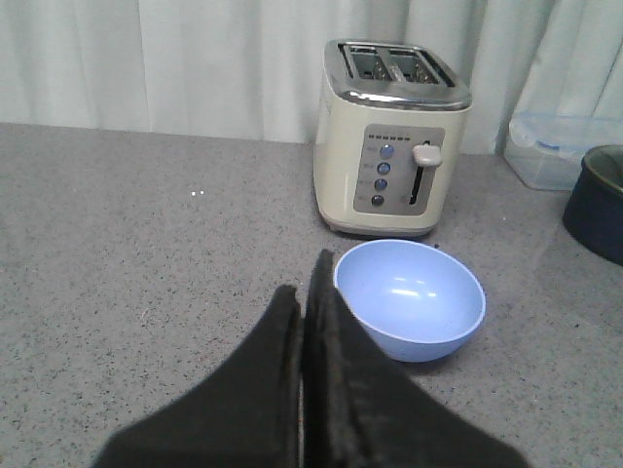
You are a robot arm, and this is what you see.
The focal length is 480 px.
What is the distance between the camera and the spot at pixel (278, 307)? (Unit: inches)
=> 4.3 inches
If I'm looking through this camera, how far away is the spot at pixel (46, 248)? (Unit: inches)
=> 20.3 inches
How much distance separates the camera from the spot at pixel (353, 408)? (Unit: inches)
=> 2.7 inches
As seen in the photo, which lies farther from the camera: the spot at pixel (589, 225) or the spot at pixel (530, 313)?
=> the spot at pixel (589, 225)
The spot at pixel (554, 153) — depth? (Unit: inches)
=> 26.5 inches
How far away from the viewer does the spot at pixel (99, 127) sit? (Unit: inches)
=> 30.3 inches
Compute the norm of the vector from the spot at pixel (554, 153) to the spot at pixel (589, 225). (Unit: inches)
=> 5.1 inches
